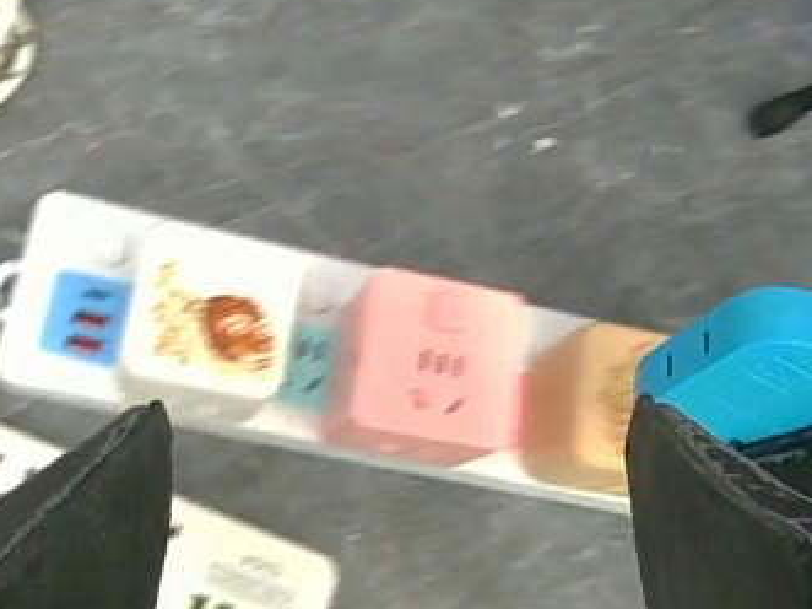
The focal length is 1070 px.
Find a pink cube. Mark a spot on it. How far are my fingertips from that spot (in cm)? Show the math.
Where the fingertips would meet: pixel (402, 432), depth ≈ 14.9 cm
Pink cube: pixel (425, 406), depth ≈ 37.7 cm
Forward = object depth − fingertip depth = 37.7 − 14.9 = 22.8 cm
Right of the fingertips ≈ 0.5 cm
Down from the fingertips ≈ 1.9 cm
Total distance = √(forward² + right² + down²) = √(22.8² + 0.5² + 1.9²) = 22.9 cm
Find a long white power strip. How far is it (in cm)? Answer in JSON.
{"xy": [72, 290], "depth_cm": 40.9}
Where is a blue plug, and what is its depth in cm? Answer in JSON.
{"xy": [778, 364], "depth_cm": 24.0}
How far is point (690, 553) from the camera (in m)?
0.12
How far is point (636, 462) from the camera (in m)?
0.14
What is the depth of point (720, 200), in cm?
55.2
